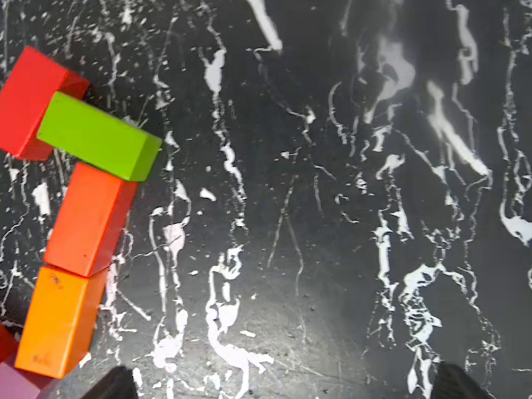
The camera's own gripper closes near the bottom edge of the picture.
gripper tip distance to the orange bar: 191 mm
